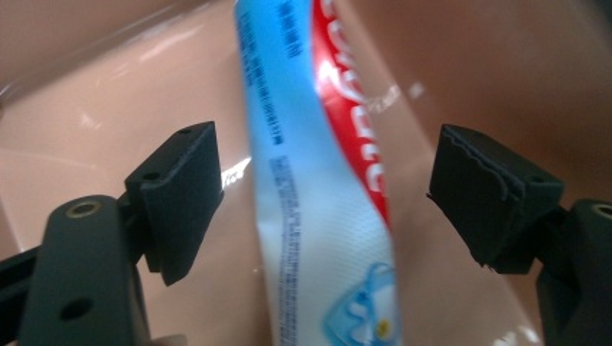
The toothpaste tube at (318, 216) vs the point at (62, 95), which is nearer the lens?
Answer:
toothpaste tube at (318, 216)
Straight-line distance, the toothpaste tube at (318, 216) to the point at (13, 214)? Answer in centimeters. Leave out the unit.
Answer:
13.2
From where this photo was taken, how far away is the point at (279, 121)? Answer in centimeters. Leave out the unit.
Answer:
10.4
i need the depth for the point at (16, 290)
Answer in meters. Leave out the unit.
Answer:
0.063
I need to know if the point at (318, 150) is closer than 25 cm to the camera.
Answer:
Yes.
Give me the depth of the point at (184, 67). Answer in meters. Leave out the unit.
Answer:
0.136
